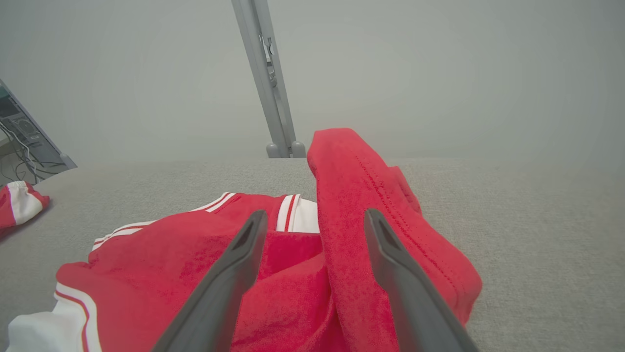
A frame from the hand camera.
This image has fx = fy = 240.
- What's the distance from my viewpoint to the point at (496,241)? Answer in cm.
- Depth: 21cm.
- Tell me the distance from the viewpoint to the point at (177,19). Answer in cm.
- That's 54cm.
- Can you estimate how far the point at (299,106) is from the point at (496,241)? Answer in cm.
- ~54cm
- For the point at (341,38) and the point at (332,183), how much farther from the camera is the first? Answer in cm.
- Roughly 34cm.
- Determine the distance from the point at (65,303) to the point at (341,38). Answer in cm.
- Straight line: 60cm.
